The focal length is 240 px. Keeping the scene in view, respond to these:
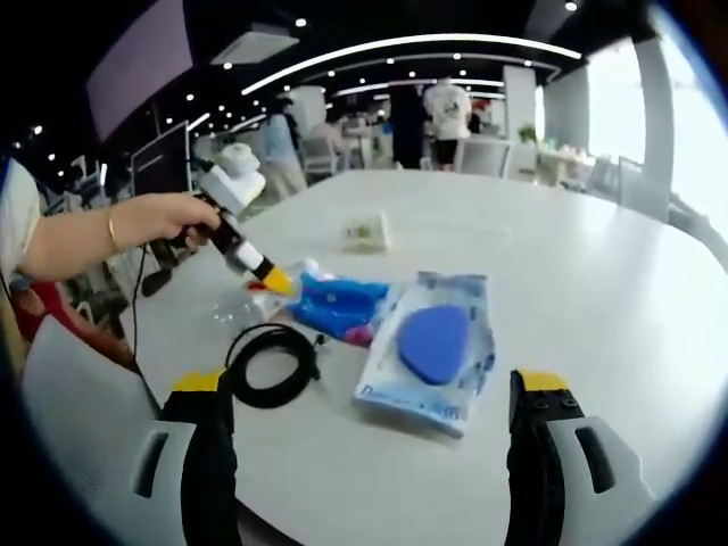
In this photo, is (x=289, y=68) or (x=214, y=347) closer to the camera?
(x=214, y=347)

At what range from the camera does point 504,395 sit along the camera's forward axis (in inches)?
7.22

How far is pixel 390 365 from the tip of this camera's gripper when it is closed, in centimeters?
10.7

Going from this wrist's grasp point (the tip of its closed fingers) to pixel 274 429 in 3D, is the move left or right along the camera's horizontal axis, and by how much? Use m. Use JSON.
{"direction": "left", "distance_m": 0.101}

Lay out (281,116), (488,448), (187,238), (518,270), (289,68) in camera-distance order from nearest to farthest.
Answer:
(488,448), (187,238), (518,270), (281,116), (289,68)

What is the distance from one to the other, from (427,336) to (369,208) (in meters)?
0.464

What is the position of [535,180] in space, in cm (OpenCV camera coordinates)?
(303.0, -160.8, 343.0)

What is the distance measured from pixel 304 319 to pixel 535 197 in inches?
31.69

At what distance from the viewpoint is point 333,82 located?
4512 mm

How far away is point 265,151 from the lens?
8.155 feet

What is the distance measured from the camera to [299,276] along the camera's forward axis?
0.318 meters

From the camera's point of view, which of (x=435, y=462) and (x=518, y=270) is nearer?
(x=435, y=462)

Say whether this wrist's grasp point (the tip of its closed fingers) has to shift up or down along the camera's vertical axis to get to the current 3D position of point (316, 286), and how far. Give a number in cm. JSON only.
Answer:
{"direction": "up", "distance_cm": 3.2}

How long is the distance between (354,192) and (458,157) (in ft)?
3.179

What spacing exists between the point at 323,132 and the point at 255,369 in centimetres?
293.9

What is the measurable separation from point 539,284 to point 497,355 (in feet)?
0.542

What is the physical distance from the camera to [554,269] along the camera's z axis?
333 mm

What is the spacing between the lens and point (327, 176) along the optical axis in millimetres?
2897

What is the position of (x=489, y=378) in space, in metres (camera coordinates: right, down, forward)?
(0.122, 0.111, 0.204)

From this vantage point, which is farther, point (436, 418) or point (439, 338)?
point (439, 338)

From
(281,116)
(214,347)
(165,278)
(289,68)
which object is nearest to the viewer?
(214,347)

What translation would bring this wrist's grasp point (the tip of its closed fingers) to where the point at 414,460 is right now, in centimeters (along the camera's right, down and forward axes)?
(2.6, 10.2, 2.1)

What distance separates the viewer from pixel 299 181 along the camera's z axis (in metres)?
2.790

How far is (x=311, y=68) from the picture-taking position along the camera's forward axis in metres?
3.824

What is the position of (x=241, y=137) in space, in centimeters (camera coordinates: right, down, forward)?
(-289.4, -299.0, 435.0)

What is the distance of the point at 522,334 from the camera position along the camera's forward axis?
0.239 m

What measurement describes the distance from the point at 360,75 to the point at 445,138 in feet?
12.741
